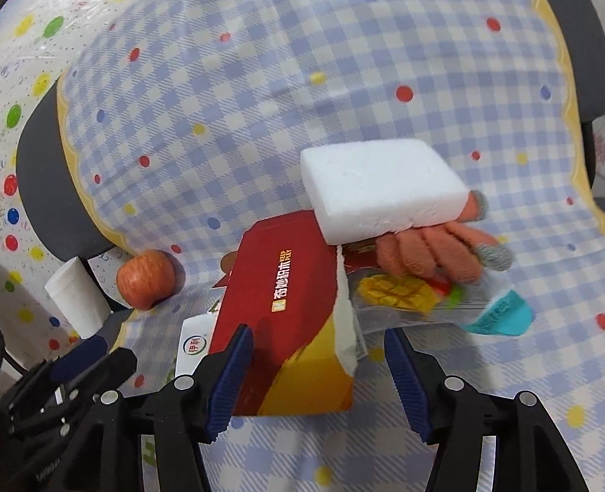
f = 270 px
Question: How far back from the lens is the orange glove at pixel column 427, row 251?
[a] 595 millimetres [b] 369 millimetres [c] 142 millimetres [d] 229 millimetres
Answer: c

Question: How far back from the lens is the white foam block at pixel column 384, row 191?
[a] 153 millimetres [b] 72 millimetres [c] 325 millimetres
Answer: a

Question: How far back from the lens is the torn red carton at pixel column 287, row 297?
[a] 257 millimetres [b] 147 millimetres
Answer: b

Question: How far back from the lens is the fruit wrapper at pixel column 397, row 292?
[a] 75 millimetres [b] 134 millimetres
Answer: b

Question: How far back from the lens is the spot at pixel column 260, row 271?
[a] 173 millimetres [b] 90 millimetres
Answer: a

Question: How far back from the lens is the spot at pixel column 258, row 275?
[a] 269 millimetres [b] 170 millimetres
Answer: b

